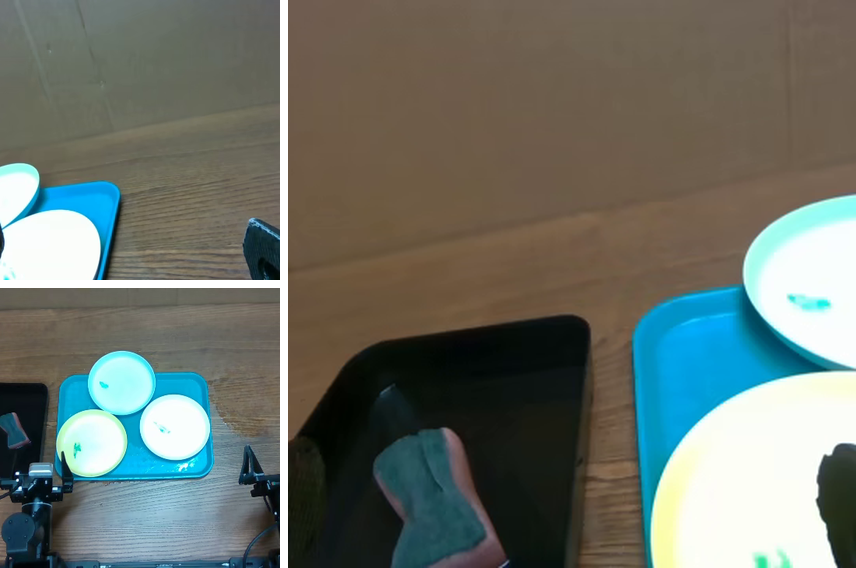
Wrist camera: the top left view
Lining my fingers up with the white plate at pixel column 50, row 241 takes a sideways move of 10 centimeters to the left.
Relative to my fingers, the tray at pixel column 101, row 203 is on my left.
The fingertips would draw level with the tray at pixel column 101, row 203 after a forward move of 25 centimeters.
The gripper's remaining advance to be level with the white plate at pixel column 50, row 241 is 18 centimeters.
